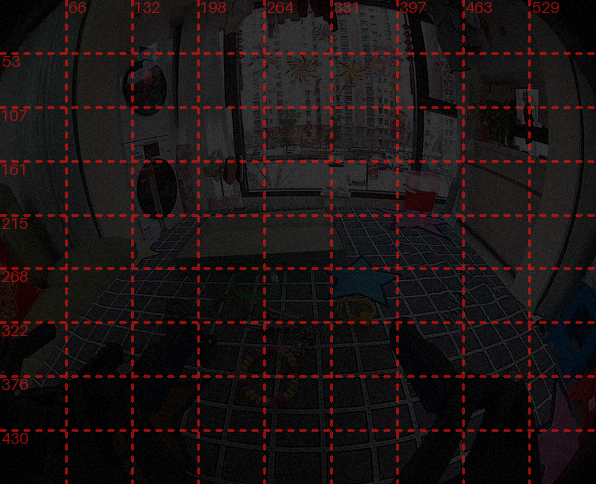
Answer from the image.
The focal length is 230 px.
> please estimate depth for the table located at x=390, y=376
~19.5 centimetres
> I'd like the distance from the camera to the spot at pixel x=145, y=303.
~30.5 centimetres
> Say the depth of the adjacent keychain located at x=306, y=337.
~25.1 centimetres
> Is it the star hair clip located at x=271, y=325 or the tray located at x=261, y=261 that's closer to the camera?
the star hair clip
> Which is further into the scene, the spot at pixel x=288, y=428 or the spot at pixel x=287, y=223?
the spot at pixel x=287, y=223
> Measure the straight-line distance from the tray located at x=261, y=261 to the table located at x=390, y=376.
~25.1 centimetres
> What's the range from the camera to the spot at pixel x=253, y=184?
~227.6 centimetres
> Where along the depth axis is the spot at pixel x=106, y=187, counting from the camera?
~80.3 centimetres
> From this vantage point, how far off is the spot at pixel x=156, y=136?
~139.3 centimetres
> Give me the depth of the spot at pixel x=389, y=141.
~185.7 centimetres
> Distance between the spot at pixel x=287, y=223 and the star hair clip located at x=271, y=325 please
~31.3 centimetres
